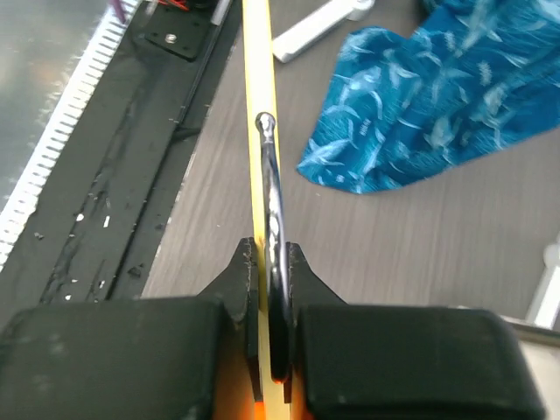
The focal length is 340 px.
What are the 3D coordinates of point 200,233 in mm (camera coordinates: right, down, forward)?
(-99, 29, 420)

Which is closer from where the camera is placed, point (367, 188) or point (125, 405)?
point (125, 405)

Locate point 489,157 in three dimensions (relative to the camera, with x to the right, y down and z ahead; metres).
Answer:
(0.364, -0.092, 0.593)

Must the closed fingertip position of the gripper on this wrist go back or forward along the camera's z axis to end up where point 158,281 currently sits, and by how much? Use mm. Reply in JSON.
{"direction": "forward", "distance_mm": 248}

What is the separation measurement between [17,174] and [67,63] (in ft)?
0.468

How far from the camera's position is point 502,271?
0.559 metres

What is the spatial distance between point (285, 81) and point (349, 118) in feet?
0.346

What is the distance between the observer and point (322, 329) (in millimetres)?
42

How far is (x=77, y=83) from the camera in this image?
0.400 metres

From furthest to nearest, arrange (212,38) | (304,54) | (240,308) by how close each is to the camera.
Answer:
1. (304,54)
2. (212,38)
3. (240,308)

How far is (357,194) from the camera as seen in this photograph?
496mm

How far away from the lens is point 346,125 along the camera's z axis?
48.8 cm

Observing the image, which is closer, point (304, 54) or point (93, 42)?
point (93, 42)

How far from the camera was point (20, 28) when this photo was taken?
39.2 centimetres

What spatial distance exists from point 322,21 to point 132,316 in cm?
55.3

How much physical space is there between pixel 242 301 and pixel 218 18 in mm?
493

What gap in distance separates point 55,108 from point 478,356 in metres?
0.470

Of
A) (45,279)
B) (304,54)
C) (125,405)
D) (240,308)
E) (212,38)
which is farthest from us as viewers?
(304,54)

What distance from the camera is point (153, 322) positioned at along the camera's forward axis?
34mm

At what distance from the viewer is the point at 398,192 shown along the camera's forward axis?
519 millimetres

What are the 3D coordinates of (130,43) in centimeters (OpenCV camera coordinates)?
(-18.9, -20.9, 42.6)

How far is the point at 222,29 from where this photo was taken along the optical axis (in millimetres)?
478

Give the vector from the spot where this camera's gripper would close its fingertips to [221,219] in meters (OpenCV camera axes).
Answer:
(-0.072, -0.006, 0.281)

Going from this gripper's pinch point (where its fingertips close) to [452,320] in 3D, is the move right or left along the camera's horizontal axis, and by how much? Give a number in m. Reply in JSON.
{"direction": "right", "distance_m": 0.020}

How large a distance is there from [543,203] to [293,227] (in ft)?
1.600

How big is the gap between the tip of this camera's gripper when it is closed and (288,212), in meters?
0.310

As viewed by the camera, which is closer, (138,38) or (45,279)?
(45,279)
